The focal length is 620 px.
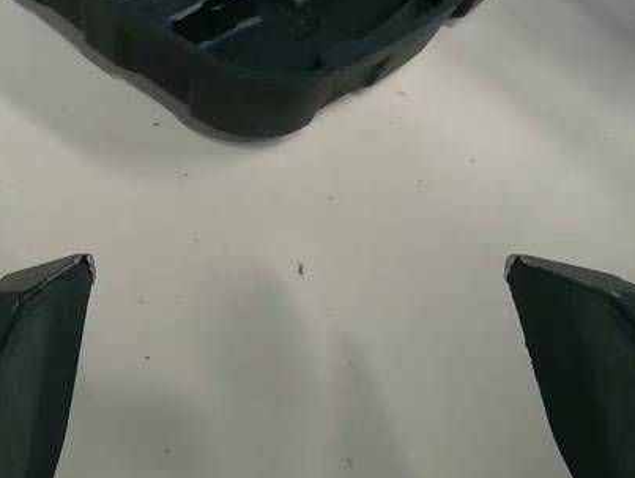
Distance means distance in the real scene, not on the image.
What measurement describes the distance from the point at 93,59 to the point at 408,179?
0.345ft

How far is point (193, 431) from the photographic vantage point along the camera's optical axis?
133 mm

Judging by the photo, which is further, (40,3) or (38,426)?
(40,3)

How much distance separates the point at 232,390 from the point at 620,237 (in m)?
0.14

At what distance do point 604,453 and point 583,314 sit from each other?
0.70 inches

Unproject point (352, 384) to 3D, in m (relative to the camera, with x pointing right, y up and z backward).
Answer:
(0.008, -0.035, -0.153)

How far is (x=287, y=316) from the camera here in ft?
0.52

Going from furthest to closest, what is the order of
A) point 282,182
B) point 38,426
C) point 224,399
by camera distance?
point 282,182 → point 224,399 → point 38,426

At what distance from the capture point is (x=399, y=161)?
204mm

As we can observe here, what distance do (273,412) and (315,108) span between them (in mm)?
92

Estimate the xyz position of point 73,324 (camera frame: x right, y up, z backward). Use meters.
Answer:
(-0.037, -0.013, -0.090)

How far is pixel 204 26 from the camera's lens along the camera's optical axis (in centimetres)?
19.5

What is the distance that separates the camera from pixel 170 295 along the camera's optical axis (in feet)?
0.49

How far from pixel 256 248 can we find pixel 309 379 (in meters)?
0.04

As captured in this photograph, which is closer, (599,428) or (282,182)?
(599,428)

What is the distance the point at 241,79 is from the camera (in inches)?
6.58

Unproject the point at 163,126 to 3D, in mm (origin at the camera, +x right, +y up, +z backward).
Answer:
(-46, 33, -181)

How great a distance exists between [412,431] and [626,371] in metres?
0.08

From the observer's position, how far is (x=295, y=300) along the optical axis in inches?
6.36

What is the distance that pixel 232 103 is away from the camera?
0.17 metres

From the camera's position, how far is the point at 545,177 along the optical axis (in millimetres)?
222

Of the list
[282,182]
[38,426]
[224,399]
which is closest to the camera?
[38,426]

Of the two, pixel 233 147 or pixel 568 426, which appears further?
pixel 233 147
